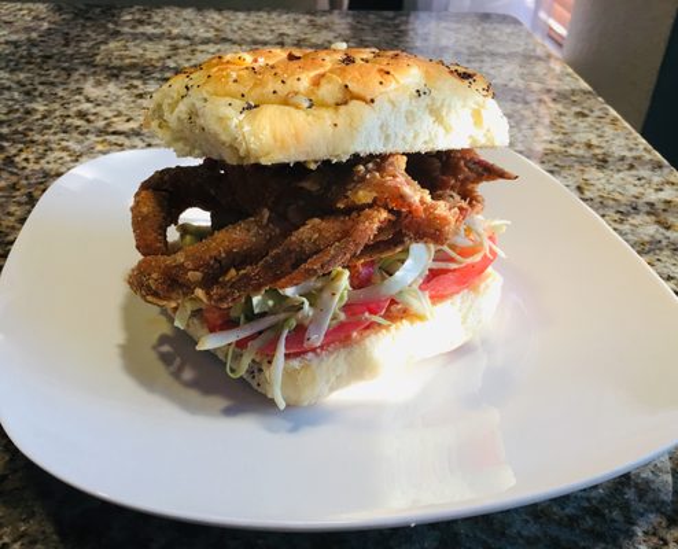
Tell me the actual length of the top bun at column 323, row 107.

I make the top bun at column 323, row 107 about 11.0 cm.

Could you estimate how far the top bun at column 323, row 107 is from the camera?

The camera is 37.6 cm from the top bun at column 323, row 107.

